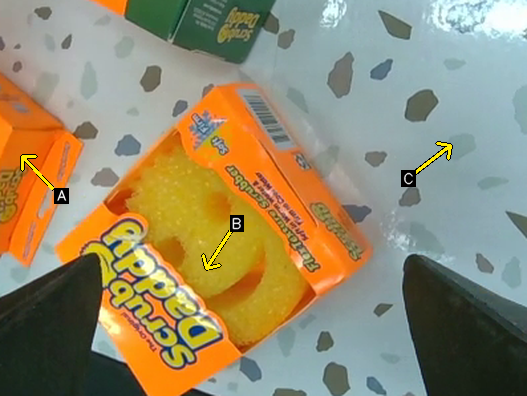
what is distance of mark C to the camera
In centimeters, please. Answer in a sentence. In this image, the depth of mark C is roughly 23.4 cm.
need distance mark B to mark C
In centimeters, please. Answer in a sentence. The distance from mark B to mark C is 12.6 cm.
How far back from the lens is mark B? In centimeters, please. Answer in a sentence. The z-distance from the camera to mark B is 24.9 cm.
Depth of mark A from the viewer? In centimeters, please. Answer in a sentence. In this image, the depth of mark A is roughly 30.3 cm.
